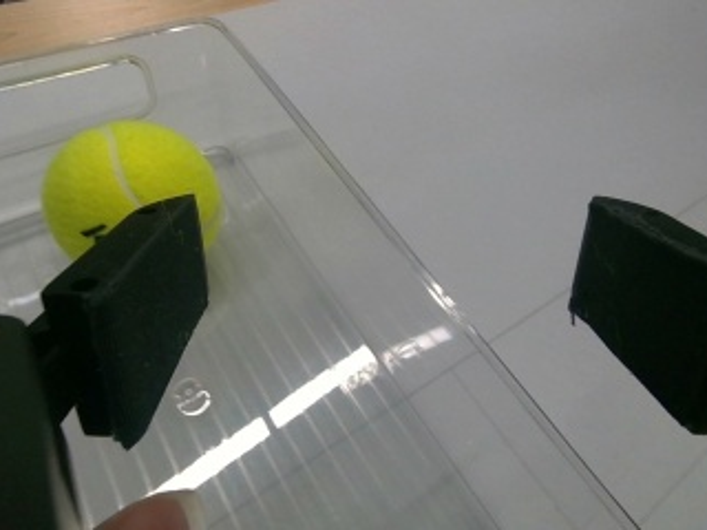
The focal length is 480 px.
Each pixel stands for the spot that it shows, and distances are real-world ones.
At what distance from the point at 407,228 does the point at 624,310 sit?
0.562 ft

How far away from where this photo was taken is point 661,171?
311mm

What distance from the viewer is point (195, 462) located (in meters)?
0.178

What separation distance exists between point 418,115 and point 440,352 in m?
0.163

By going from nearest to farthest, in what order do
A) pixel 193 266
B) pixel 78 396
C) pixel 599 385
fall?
pixel 78 396, pixel 193 266, pixel 599 385

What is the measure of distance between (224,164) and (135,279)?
198mm

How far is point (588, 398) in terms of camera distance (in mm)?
215

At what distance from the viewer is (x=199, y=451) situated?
18.0 centimetres

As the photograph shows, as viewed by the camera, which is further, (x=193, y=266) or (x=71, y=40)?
(x=71, y=40)

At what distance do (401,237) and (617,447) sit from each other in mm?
137

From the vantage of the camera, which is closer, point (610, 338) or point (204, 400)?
point (610, 338)

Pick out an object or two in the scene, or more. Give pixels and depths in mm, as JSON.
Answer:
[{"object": "cut-out handle", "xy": [34, 104], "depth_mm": 274}, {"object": "ball", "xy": [129, 184], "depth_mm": 173}]

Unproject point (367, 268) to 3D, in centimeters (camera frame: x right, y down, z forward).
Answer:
(0.7, 0.2, 23.7)

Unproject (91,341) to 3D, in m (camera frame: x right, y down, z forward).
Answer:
(-0.038, 0.011, 0.069)

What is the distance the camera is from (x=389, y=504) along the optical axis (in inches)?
7.07

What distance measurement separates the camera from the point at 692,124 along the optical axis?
0.346 metres

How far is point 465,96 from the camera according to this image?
0.326 metres

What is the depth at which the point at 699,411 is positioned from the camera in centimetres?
7.3
